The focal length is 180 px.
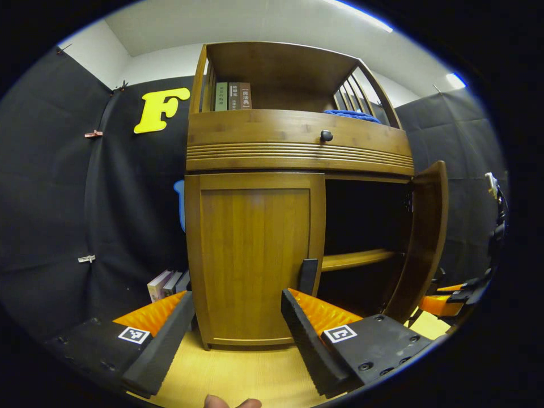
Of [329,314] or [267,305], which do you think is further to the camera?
[267,305]

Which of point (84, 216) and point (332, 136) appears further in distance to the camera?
point (84, 216)

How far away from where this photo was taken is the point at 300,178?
1.161 ft

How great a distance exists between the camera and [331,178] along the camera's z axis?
14.49 inches

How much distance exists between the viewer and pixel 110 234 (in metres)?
0.61

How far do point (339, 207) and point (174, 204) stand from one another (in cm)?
70.7

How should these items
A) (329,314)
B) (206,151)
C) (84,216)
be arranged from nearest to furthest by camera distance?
(329,314), (206,151), (84,216)

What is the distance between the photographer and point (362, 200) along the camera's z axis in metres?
0.65

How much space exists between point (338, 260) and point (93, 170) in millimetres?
1112

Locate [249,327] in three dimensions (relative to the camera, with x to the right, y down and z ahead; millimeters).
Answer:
(-38, 355, 357)

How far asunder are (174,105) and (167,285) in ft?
3.07

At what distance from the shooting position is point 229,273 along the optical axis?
0.34 m

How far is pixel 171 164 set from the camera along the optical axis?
0.71 meters

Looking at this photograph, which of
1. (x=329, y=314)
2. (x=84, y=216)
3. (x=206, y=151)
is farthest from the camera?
(x=84, y=216)

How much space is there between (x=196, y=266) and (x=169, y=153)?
2.095ft

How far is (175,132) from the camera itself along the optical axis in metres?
0.71

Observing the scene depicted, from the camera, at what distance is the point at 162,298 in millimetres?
439

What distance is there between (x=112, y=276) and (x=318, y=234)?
100.4 centimetres

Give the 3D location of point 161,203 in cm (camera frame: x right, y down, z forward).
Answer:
(-49.2, -0.6, 70.1)

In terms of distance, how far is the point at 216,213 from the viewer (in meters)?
0.33

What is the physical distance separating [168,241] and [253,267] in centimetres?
56.8

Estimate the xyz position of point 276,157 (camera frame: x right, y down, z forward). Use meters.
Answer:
(0.011, -0.102, 0.345)

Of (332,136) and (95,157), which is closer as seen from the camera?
(332,136)
